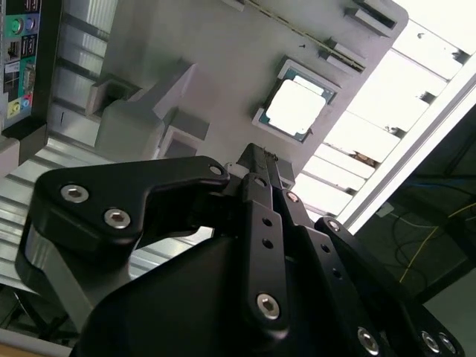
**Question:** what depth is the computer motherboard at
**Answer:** 8.5 in

